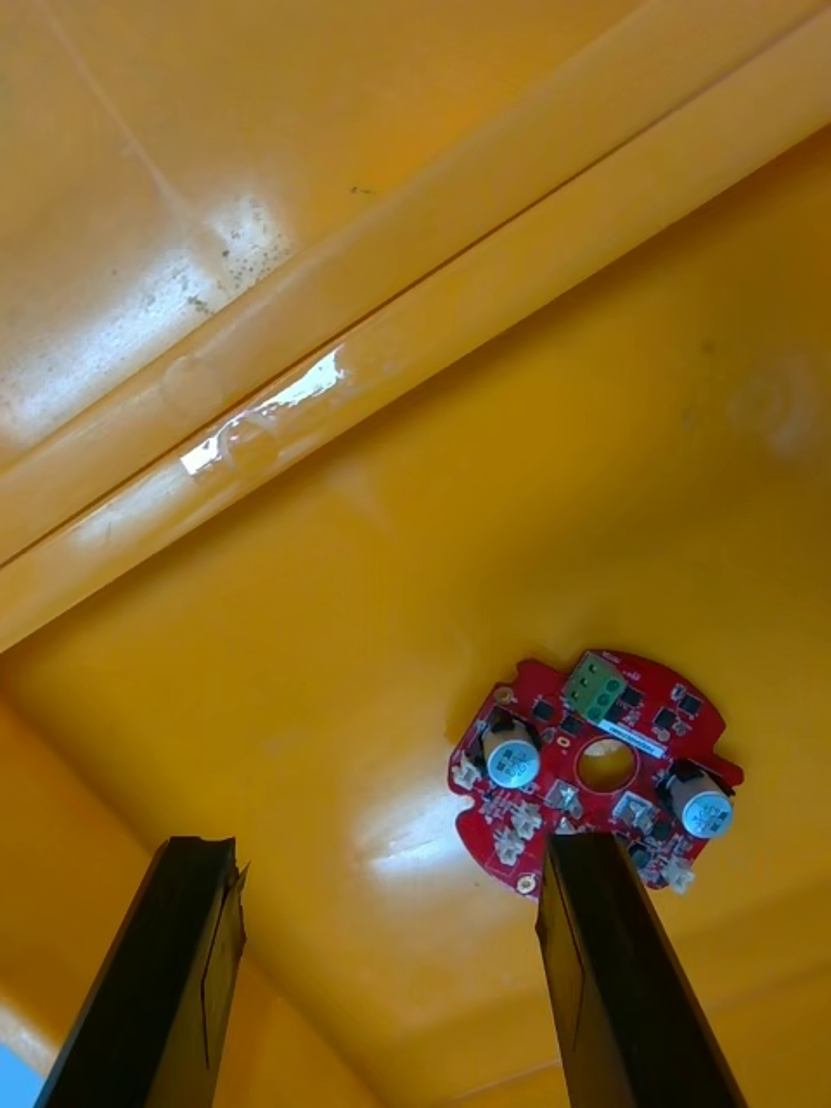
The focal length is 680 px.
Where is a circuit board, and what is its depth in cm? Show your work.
Location: (657, 717)
Edges: (449, 777), (737, 767)
Span in the image = sqrt((737 - 449)^2 + (777 - 767)^2) = 288 px
Physical span: about 9.5 cm
Distance = focal length * physical span / span in the image = 680 * 9.5 / 288 = 22.4 cm
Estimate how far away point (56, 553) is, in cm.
14.2
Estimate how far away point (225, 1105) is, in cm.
23.3
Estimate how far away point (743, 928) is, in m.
0.251
